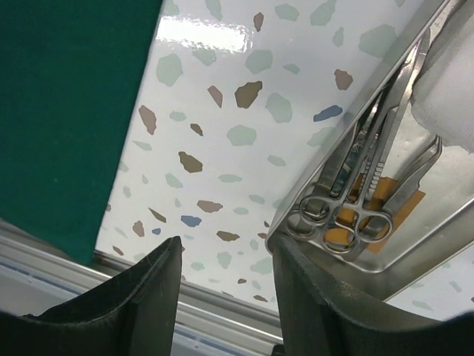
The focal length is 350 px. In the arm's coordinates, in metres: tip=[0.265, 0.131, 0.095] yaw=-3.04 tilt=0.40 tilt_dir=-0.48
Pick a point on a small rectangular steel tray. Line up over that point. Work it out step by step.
Small rectangular steel tray: pixel (462, 207)
Spot straight below the gripper: (276, 150)
Gap right in the picture ≈ 0.110 m
Gap up in the picture ≈ -0.015 m
Picture right, in the arm's axes = (cos(yaw), sin(yaw)) = (cos(-3.04), sin(-3.04)) = (-0.995, -0.101)
Picture up, in the arm's axes = (-sin(yaw), cos(yaw)) = (0.101, -0.995)
Move = gap right · picture right + gap up · picture up = 0.110 · (-0.995, -0.101) + (-0.015) · (0.101, -0.995) = (-0.111, 0.004) m
Goal = tip + move = (0.265, 0.131) + (-0.111, 0.004) = (0.154, 0.135) m
Length of the move = √((-0.111)² + 0.004²) = 0.111 m
Lined up before the move (within 0.02 m)? 0.111 ≥ 0.02, so no
